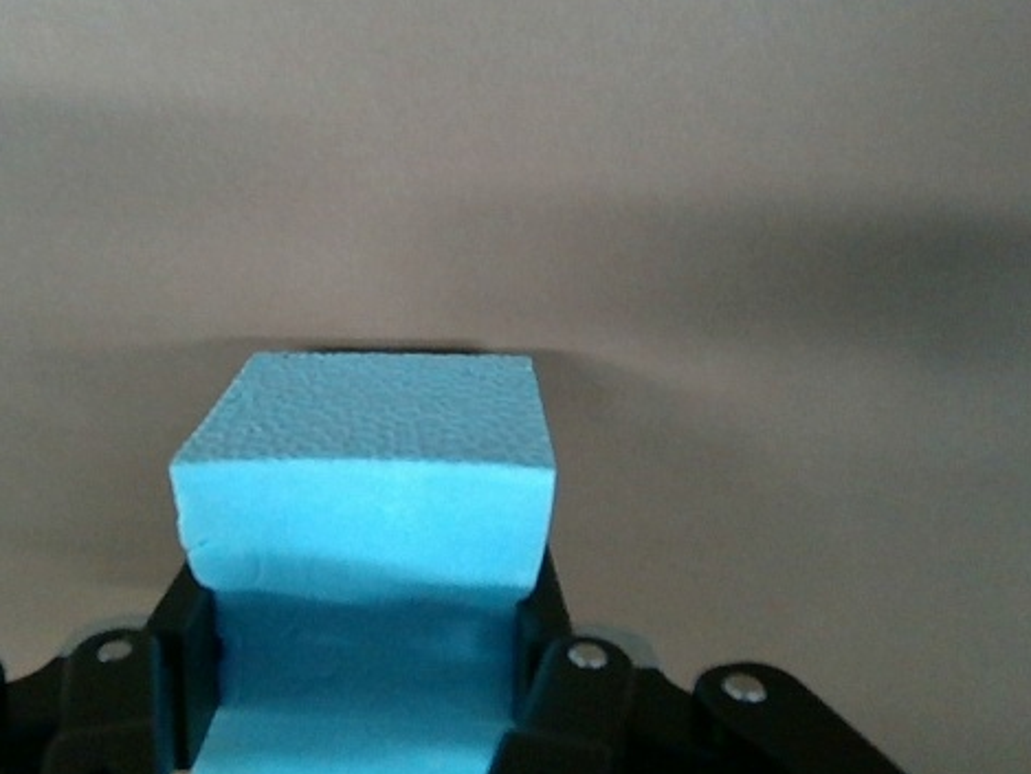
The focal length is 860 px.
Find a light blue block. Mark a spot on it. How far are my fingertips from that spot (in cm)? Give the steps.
Where the fingertips would meet: pixel (373, 606), depth ≈ 16.4 cm
Light blue block: pixel (363, 495), depth ≈ 12.8 cm
Ahead = object depth - fingertip depth = 12.8 - 16.4 = -3.6 cm
Right of the fingertips ≈ 0.1 cm
Down from the fingertips ≈ -3.0 cm
Distance = sqrt(ahead^2 + right^2 + down^2) = sqrt((-3.6)^2 + 0.1^2 + (-3.0)^2) = 4.7 cm
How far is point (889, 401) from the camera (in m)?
0.205
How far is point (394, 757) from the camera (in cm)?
13.9
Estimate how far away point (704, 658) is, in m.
0.223
